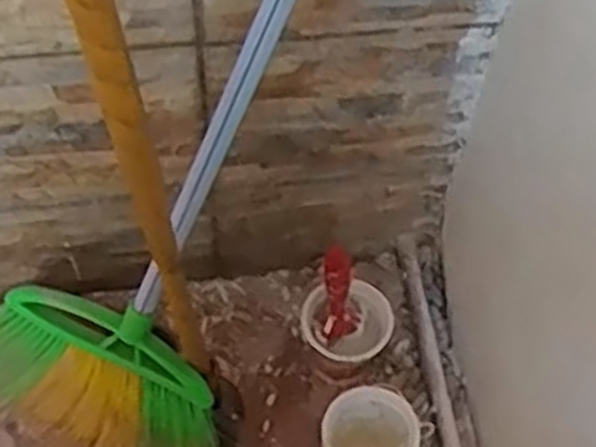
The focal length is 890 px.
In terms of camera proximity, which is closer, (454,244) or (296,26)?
(296,26)

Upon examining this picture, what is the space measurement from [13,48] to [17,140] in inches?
4.51

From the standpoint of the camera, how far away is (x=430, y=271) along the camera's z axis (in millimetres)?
1018

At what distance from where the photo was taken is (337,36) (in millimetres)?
738

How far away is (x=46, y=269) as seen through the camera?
0.970m

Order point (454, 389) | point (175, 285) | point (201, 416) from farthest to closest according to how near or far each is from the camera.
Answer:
1. point (454, 389)
2. point (201, 416)
3. point (175, 285)

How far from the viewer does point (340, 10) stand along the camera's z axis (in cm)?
71.2

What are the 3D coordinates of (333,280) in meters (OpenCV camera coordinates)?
(0.034, 0.054, 0.836)

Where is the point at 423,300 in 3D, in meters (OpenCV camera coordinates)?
(0.138, 0.085, 0.977)

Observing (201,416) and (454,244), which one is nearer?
(201,416)

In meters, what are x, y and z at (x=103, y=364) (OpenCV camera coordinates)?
(-0.189, 0.138, 0.871)

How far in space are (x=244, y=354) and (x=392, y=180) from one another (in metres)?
0.253

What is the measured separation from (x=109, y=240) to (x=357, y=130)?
11.77 inches

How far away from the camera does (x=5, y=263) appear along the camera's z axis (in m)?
0.940

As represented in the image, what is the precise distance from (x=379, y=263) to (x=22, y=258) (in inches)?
15.50

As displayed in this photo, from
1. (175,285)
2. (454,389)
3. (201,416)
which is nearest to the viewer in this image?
(175,285)

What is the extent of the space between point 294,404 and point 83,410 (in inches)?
8.66

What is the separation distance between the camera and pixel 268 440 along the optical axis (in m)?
0.931

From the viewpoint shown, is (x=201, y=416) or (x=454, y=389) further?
(x=454, y=389)

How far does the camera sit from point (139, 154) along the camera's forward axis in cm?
54.6

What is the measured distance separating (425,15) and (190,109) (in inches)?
8.75

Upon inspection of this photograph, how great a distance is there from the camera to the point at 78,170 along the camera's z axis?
84.5 cm

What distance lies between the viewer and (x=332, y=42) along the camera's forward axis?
0.744m
